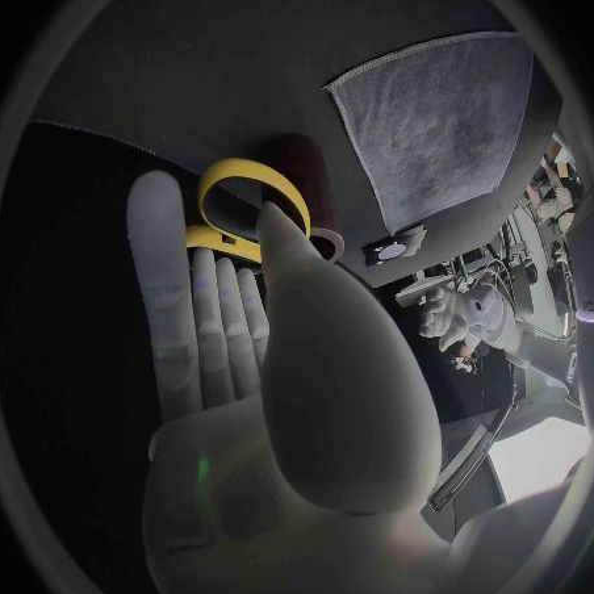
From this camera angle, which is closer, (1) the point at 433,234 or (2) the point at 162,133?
(2) the point at 162,133

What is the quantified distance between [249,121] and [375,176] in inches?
7.37

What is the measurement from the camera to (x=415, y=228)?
36.1 centimetres

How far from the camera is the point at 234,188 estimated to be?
20.9 centimetres

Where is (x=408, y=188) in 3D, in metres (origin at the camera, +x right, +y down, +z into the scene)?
(0.191, -0.152, 0.250)

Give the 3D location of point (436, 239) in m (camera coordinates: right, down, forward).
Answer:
(0.423, -0.141, 0.427)

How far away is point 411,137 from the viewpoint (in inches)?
6.48

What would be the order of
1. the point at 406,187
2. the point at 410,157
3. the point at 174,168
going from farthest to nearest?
1. the point at 406,187
2. the point at 410,157
3. the point at 174,168

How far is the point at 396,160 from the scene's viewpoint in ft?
0.659

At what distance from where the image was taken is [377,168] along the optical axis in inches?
8.50

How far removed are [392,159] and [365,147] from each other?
49 mm

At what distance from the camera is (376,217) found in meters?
0.326

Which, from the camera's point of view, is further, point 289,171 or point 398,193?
point 398,193

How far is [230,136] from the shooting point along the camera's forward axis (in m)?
0.151

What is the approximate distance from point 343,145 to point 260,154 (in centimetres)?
10.0

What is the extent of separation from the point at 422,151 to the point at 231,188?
0.269 m

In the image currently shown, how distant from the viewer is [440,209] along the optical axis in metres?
0.298
